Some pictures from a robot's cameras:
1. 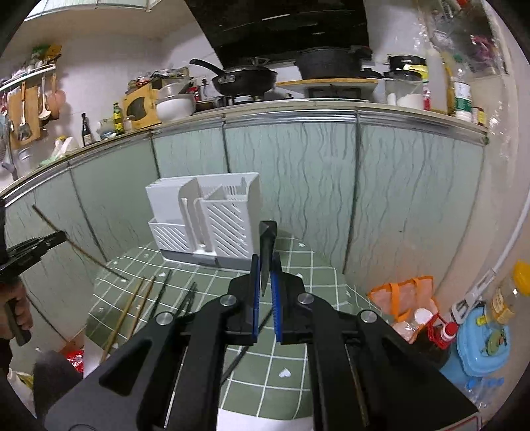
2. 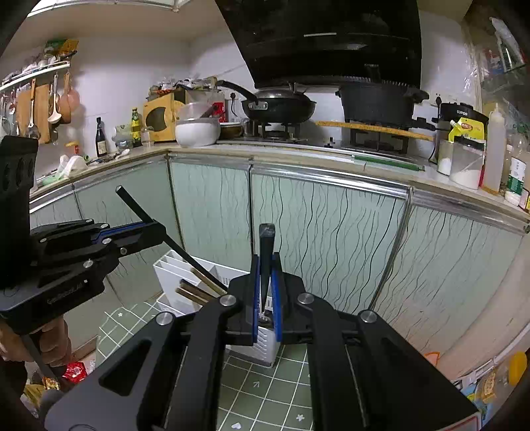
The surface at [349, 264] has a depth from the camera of 0.532m.
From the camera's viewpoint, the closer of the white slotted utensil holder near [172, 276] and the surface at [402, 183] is the white slotted utensil holder near [172, 276].
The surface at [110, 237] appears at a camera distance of 0.113m.
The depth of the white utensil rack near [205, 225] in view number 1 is 0.371m.
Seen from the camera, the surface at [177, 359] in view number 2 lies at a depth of 0.057m.
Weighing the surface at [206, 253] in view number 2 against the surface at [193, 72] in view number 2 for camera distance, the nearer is the surface at [206, 253] in view number 2.
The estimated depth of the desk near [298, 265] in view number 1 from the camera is 0.413m.
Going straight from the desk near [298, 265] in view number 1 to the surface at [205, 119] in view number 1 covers 0.603m.
